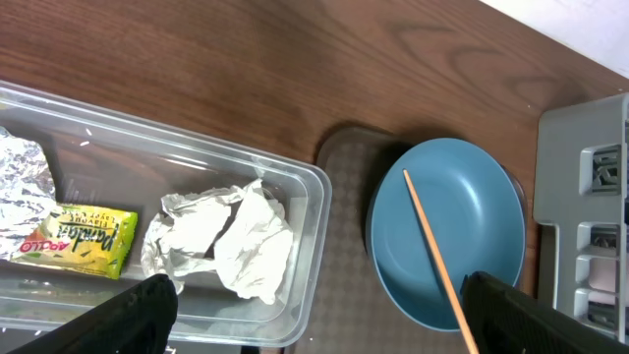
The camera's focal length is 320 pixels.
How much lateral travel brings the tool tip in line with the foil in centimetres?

22.8 cm left.

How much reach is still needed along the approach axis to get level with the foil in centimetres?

14.9 cm.

